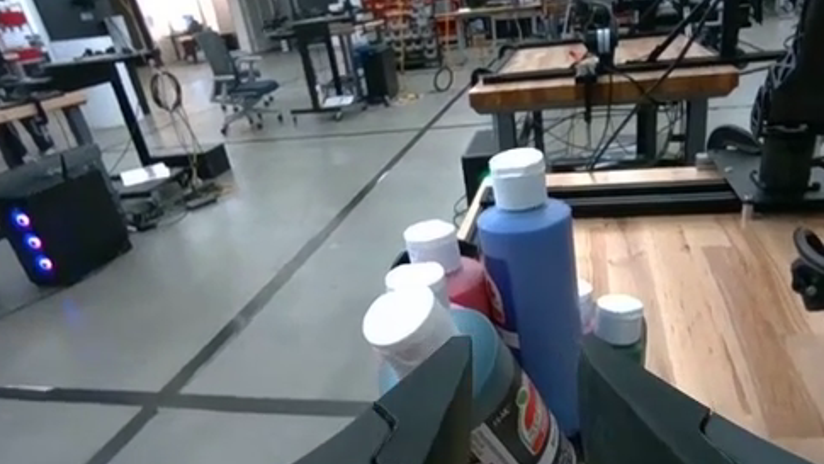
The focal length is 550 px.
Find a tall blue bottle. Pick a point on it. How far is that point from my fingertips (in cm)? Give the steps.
Where the fingertips would meet: at (535, 372), depth ≈ 11.0 cm
Tall blue bottle: at (524, 228), depth ≈ 27.1 cm
Ahead = object depth − fingertip depth = 27.1 − 11.0 = 16.1 cm
Right of the fingertips ≈ 0.9 cm
Down from the fingertips ≈ -4.3 cm
Straight-line distance = √(ahead² + right² + down²) = √(16.1² + 0.9² + (-4.3)²) = 16.7 cm
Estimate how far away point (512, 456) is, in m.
0.212
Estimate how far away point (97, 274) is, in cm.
297.0
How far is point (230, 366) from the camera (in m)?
2.045
